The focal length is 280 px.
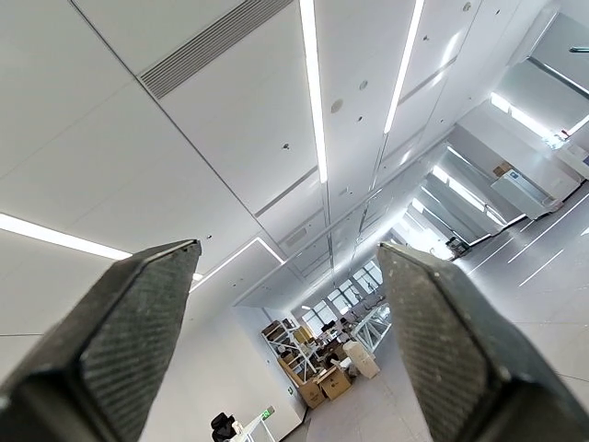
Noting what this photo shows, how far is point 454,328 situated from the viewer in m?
0.058

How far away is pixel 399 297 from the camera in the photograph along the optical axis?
8.4cm

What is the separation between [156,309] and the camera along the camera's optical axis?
7.3 centimetres

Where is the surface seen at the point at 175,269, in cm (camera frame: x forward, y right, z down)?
(8.3, -3.5, 1.0)

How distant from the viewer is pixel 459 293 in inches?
2.40

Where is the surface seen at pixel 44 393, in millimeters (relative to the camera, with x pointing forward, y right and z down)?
(44, -40, 25)

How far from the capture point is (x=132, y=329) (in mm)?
62

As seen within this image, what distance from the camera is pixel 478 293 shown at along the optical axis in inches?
2.42

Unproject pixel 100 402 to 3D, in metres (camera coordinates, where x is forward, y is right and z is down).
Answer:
(0.051, -0.036, 0.031)

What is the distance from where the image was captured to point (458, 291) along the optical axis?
6.1 cm

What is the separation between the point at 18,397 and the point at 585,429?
0.269 feet

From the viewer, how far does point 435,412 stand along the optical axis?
0.215ft

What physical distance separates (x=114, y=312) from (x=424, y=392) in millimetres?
74

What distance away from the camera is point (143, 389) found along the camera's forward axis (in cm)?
6.6

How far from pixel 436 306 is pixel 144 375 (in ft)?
0.230
